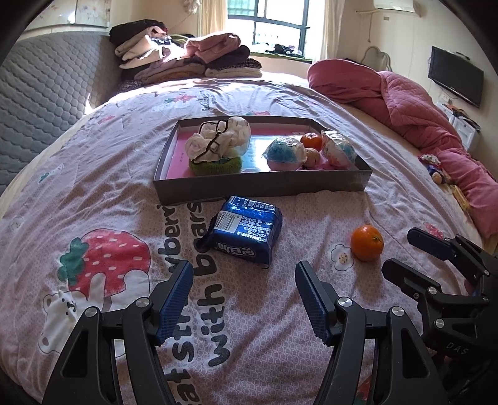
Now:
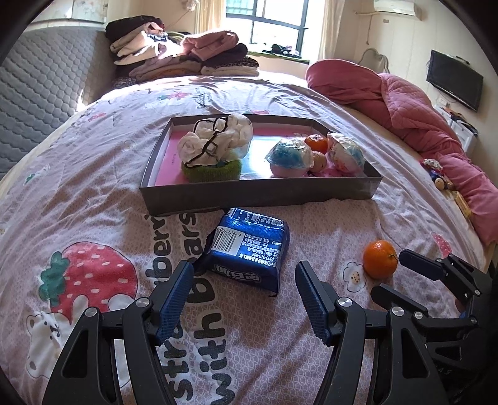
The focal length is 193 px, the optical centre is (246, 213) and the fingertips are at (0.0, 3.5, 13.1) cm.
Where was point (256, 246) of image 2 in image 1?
[251, 225]
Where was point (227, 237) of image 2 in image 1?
[227, 219]
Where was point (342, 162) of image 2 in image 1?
[334, 157]
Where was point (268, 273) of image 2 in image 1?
[261, 247]
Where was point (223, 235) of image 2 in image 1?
[224, 217]
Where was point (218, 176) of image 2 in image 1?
[221, 171]
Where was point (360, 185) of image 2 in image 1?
[351, 177]
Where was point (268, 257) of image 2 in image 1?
[261, 234]
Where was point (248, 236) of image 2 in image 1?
[245, 218]
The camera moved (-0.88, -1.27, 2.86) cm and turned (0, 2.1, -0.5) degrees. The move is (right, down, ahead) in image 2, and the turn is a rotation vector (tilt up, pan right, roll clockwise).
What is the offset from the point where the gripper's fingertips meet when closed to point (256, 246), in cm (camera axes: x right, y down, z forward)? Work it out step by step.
Match in image 1: (251, 225)
Lens distortion: small
With the camera's turn undone = (251, 225) rotated by (0, -2.1, 0.5) degrees = (244, 225)
Disparity in y = 225 - 246 = -21 px
Pixels from centre = 225 - 213 = 12 px
Depth = (focal length * move down - pixels from centre * move ahead) / disparity = (193 * (-1.27) - 12 * 2.86) / (-21) = (-245.11 - 34.32) / (-21) = -279.43 / (-21) = 13.3 cm
Right of the camera = (x - centre x) * depth / focal length = (256 - 246) * 13.3 / 193 = 0.7 cm
Down from the camera = (y - centre y) * depth / focal length = (246 - 213) * 13.3 / 193 = 2.3 cm
Offset = (right, down, depth) - fingertips = (0.7, 2.3, 13.3) - (0.0, 3.5, 13.1) = (0.7, -1.2, 0.2) cm
Between the fingers? maybe
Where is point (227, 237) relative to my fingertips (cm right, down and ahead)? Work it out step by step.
Match in image 1: (227, 219)
Lens distortion: small
With the camera's turn undone = (227, 219) rotated by (0, -2.1, 0.5) degrees = (220, 219)
Disparity in y = 219 - 237 = -18 px
Pixels from centre = 219 - 213 = 6 px
Depth = (focal length * move down - pixels from centre * move ahead) / disparity = (193 * (-1.27) - 6 * 2.86) / (-18) = (-245.11 - 17.16) / (-18) = -262.27 / (-18) = 14.6 cm
Right of the camera = (x - centre x) * depth / focal length = (227 - 246) * 14.6 / 193 = -1.4 cm
Down from the camera = (y - centre y) * depth / focal length = (237 - 213) * 14.6 / 193 = 1.8 cm
Offset = (right, down, depth) - fingertips = (-1.4, 1.8, 14.6) - (0.0, 3.5, 13.1) = (-1.4, -1.7, 1.5) cm
Between the fingers? no
